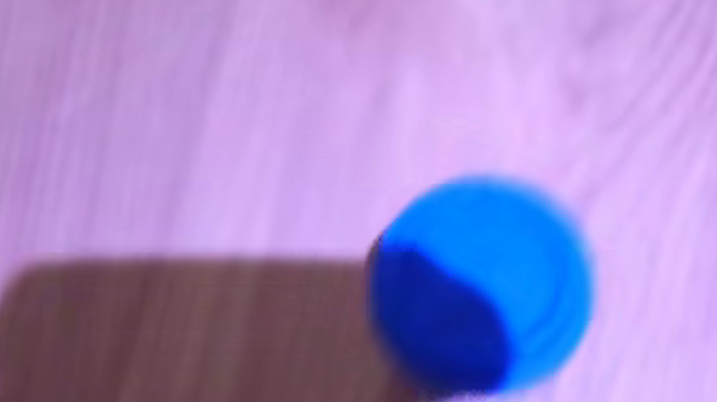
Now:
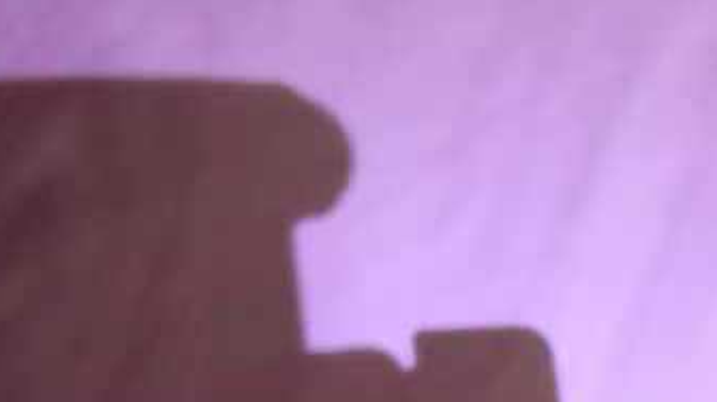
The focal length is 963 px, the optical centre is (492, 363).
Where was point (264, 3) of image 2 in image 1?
out of view
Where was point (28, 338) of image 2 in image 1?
out of view
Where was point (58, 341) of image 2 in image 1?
out of view
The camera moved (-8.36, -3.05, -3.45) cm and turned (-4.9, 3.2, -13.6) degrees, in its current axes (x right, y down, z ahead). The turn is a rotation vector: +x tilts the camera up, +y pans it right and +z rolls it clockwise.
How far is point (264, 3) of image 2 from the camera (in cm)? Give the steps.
Match in image 1: out of view, so can't triangulate
Estimated depth ≈ 22.4 cm
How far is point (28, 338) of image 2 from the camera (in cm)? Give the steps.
Match in image 1: out of view, so can't triangulate
Estimated depth ≈ 21.0 cm
